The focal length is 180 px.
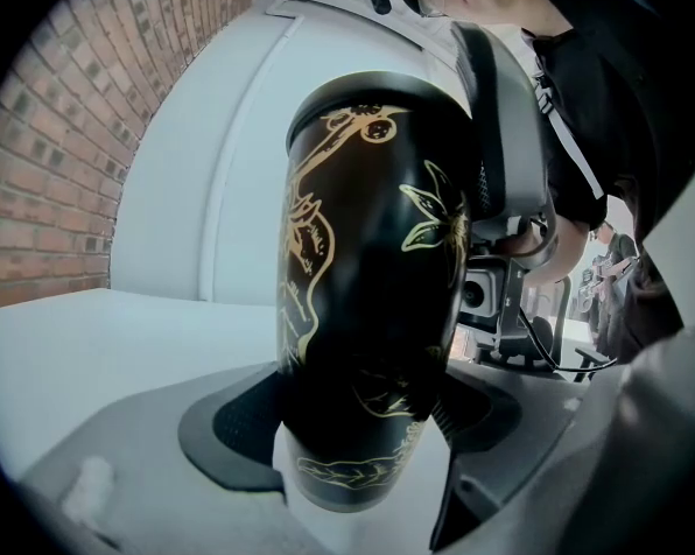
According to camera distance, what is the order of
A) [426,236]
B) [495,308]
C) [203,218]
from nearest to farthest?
1. [426,236]
2. [495,308]
3. [203,218]

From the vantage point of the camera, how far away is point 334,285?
64 millimetres

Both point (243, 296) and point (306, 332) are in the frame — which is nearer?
point (306, 332)

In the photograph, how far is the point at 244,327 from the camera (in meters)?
0.405

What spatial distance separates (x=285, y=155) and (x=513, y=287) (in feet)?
2.201

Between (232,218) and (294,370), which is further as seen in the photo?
(232,218)

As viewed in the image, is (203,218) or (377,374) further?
(203,218)

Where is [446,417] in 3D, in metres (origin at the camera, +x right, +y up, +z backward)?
(0.058, -0.084, -0.080)

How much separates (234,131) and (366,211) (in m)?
0.698

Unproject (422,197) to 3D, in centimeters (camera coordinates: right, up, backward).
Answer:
(2.8, 3.0, -6.0)

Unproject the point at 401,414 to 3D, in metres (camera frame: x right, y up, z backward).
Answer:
(0.026, -0.065, -0.069)

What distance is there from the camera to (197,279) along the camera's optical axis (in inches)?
17.16

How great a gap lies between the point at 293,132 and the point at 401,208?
7.3 centimetres

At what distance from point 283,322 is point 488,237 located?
0.133 meters

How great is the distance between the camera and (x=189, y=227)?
0.420m

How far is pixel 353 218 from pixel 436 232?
3.2cm

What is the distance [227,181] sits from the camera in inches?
17.85

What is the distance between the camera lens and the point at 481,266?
94 mm

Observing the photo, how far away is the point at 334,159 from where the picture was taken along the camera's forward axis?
0.201 ft

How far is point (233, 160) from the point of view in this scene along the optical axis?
0.450m

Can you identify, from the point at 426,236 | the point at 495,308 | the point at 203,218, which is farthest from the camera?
the point at 203,218

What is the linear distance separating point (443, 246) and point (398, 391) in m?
0.064

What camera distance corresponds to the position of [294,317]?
7.4 cm
